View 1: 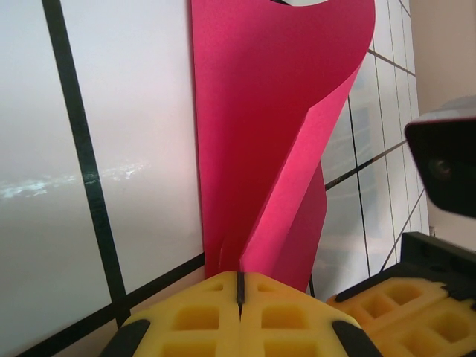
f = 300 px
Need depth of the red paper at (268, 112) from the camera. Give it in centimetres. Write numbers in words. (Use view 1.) Eleven centimetres
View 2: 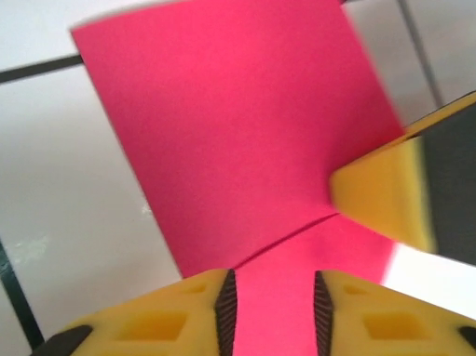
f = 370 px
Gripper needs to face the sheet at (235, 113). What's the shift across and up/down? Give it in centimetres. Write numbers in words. Left by two centimetres and up by two centimetres
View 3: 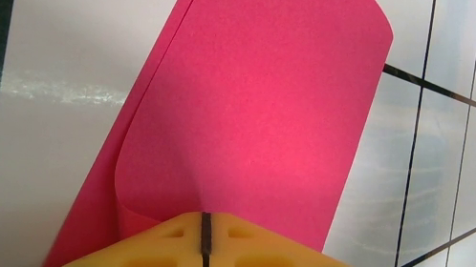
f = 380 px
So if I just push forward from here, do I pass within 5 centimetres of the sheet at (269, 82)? Yep
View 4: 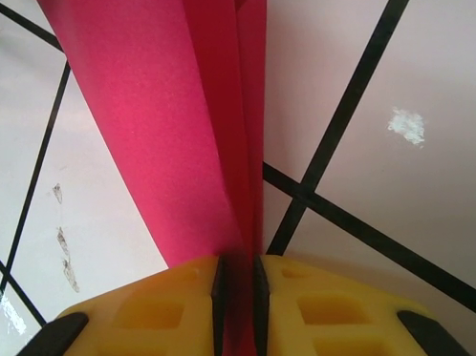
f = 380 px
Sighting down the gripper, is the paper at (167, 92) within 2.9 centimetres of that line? Nope
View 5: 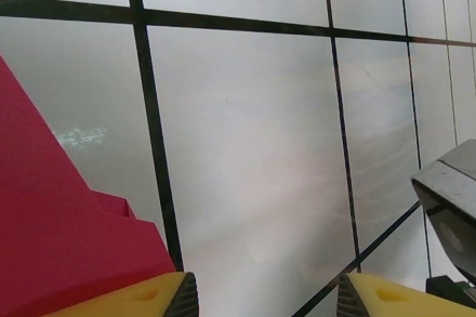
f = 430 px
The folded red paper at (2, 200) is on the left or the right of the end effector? Left
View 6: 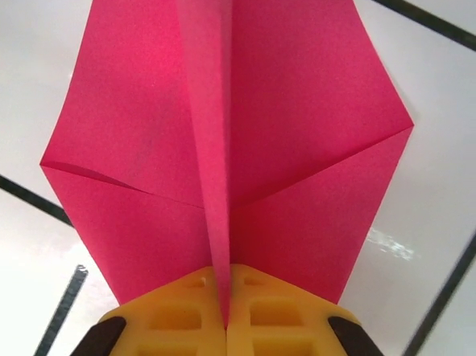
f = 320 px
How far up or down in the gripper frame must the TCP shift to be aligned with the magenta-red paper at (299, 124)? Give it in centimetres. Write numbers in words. Up by four centimetres
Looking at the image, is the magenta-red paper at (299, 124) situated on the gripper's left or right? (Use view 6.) Right
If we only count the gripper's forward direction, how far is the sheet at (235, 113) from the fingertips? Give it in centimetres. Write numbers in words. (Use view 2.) Seven centimetres
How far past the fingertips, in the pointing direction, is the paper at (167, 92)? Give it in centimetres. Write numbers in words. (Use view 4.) One centimetre
